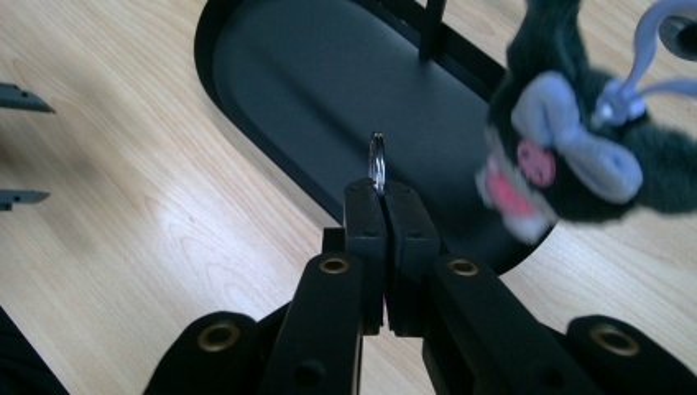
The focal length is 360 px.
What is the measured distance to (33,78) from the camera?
12.15 inches

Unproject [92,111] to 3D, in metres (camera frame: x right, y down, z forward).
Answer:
(-0.215, -0.072, 0.299)

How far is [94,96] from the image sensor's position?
0.987 ft

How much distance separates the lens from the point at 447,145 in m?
0.27

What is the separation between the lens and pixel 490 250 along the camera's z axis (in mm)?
250

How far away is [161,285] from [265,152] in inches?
5.02

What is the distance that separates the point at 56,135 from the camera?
0.977ft

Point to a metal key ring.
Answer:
(377,163)

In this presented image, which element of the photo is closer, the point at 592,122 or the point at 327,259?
the point at 327,259

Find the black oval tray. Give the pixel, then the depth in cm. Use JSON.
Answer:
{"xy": [272, 99], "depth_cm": 28.3}

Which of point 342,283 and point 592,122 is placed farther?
point 592,122

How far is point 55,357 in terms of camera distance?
0.877 ft

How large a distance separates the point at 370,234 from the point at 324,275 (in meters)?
0.01

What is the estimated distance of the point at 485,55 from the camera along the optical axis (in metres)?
0.24

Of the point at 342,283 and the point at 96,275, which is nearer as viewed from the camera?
the point at 342,283

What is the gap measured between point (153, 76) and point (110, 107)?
4.4cm

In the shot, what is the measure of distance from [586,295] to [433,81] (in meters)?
0.19

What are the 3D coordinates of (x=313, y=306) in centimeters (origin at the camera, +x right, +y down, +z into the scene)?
(-0.6, 1.9, 6.2)

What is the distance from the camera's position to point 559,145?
0.13 meters
